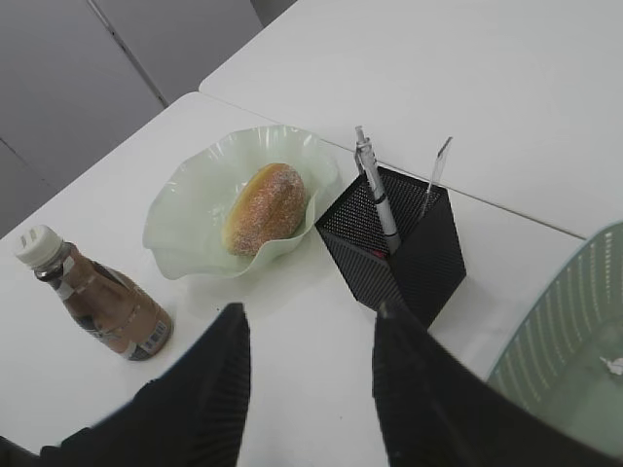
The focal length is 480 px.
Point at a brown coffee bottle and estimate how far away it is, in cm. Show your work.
Position in the image: (102, 301)
Opposite edges: (20, 236), (161, 346)
Size in pixels = sqrt((161 - 20)**2 + (346 - 236)**2) = 179 px
Physical size ~ 16.4 cm
Distance from the camera = focal length * physical size / size in pixels = 480 * 16.4 / 179 = 44.0 cm
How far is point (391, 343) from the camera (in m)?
0.10
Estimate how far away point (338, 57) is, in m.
0.73
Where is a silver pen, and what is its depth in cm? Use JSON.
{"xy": [364, 156], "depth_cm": 36.2}
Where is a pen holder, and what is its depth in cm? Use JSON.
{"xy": [421, 276], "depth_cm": 34.9}
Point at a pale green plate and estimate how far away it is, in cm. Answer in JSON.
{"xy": [189, 211], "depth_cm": 56.2}
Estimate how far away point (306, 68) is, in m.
0.74
